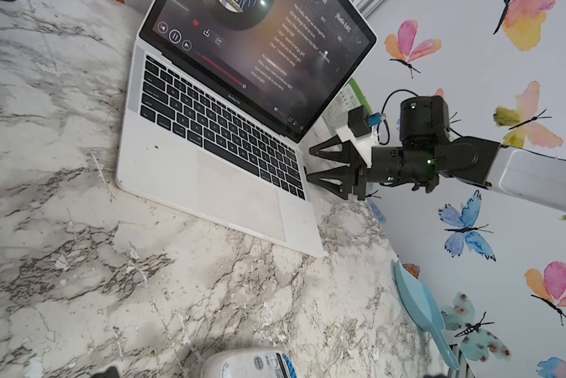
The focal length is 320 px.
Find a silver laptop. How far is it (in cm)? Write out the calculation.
Pixel: (256, 38)
Edge pixels: (135, 46), (335, 94)
Size in pixels = √((335 − 135)² + (94 − 46)²) = 206 px
Actual size ≈ 30.6 cm
Depth = focal length × actual size / size in pixels = 320 × 30.6 / 206 = 47.5 cm
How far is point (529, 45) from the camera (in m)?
0.588
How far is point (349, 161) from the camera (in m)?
0.516
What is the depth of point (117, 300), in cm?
24.6
